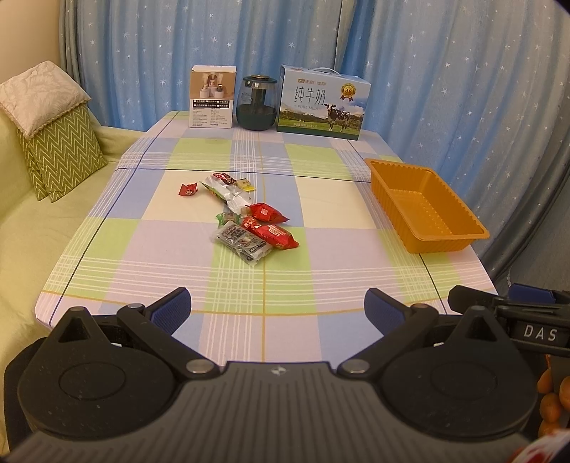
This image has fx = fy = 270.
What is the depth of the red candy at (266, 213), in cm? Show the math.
Real size ~ 6.4 cm
Edge pixels: (249, 205), (283, 222)
Size in the image = sqrt((283 - 249)**2 + (222 - 205)**2) = 38 px
Depth = focal length * real size / size in the image = 270 * 6.4 / 38 = 45.5 cm
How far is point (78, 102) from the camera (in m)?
0.905
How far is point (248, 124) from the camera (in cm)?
75.6
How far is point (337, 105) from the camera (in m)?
0.745
